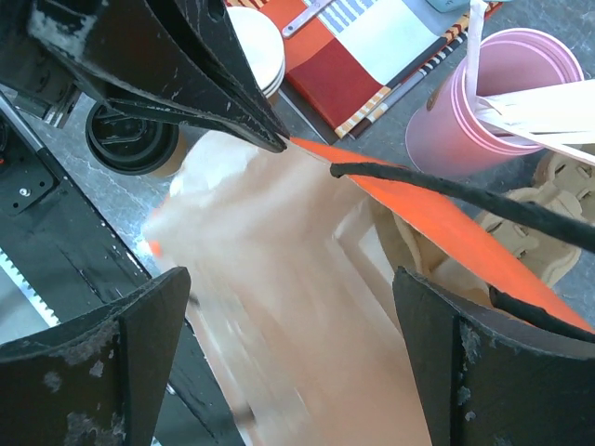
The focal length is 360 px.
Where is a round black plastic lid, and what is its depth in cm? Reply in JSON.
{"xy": [133, 146], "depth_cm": 34.8}
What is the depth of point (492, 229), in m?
0.426
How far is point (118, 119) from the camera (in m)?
0.348
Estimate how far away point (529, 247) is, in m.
0.428
